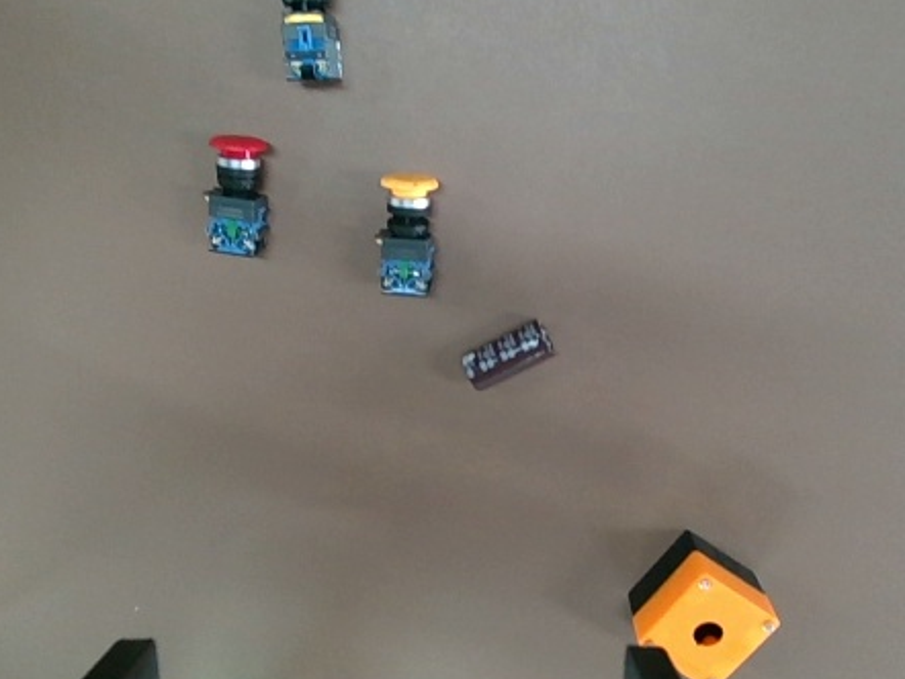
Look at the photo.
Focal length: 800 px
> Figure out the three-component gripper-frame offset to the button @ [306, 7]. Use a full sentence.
The end effector reaches the button @ [306, 7] with its fingertips after moving 0.077 metres to the left, 0.251 metres up and 0.361 metres forward.
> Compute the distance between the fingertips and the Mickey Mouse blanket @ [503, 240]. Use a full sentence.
I don't see any Mickey Mouse blanket in this image.
